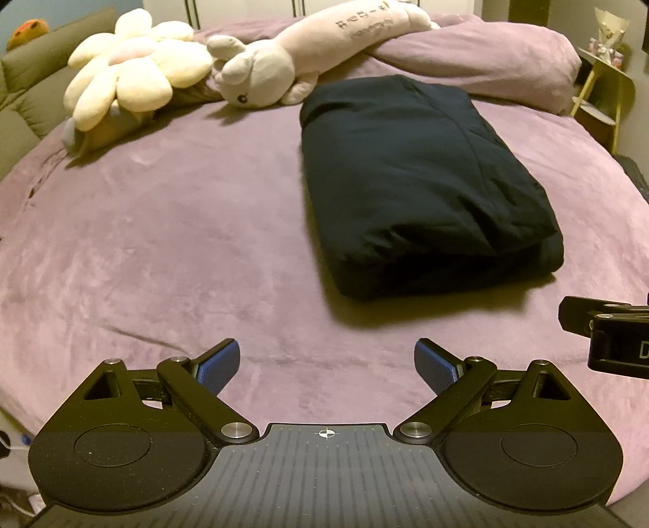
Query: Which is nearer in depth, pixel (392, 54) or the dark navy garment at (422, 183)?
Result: dark navy garment at (422, 183)
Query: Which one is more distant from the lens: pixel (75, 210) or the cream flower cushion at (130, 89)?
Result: cream flower cushion at (130, 89)
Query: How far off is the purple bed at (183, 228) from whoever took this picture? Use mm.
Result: 375
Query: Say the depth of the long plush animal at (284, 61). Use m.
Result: 0.56
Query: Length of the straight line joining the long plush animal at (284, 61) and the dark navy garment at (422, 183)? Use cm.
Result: 54
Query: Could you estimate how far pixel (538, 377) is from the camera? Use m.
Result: 0.08
